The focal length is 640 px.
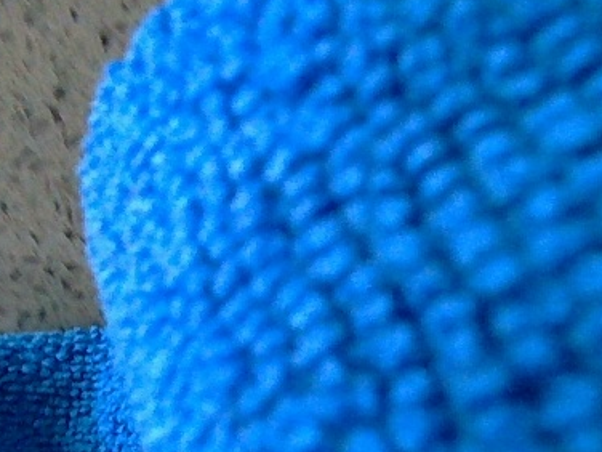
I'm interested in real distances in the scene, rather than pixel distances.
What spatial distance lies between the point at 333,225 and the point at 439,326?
1.6 centimetres

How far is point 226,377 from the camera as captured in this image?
0.069 metres

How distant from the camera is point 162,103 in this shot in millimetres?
78

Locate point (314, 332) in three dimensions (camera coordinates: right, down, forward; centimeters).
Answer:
(0.1, 1.1, 6.5)

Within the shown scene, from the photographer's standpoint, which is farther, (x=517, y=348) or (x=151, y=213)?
(x=151, y=213)

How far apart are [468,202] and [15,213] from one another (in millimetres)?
74

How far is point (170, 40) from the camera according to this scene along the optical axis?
0.252ft

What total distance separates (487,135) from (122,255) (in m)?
0.046

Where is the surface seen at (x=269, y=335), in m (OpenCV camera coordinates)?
(-0.003, 0.012, 0.068)

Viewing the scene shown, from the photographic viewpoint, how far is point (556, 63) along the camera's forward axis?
61mm

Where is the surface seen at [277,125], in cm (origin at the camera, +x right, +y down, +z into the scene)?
(-0.2, -1.0, 7.0)

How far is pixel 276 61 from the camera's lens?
0.066 metres

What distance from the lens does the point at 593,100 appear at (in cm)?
6.0

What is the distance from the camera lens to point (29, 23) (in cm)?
10.5

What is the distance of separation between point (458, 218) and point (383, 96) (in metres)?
0.015

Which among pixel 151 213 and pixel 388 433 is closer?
pixel 388 433

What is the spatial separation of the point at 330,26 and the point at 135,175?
3.1 centimetres

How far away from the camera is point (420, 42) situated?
63 mm

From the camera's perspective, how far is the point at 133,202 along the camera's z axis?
80 mm
